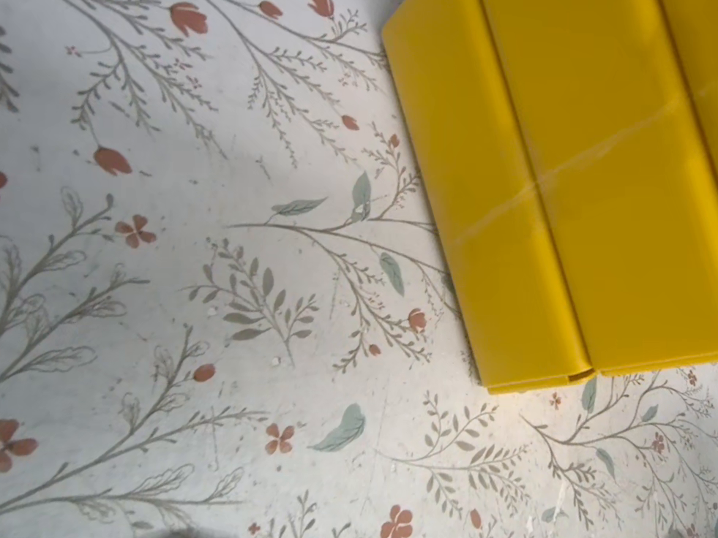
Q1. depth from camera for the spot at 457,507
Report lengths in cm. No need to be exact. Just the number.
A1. 24

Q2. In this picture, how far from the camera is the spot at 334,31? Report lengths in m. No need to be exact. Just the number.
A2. 0.28

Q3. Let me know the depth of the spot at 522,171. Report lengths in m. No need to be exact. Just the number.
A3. 0.21

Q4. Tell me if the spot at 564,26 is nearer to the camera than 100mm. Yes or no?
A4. No.

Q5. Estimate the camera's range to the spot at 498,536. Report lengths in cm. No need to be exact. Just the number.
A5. 25

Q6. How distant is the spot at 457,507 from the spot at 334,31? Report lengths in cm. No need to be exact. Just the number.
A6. 25

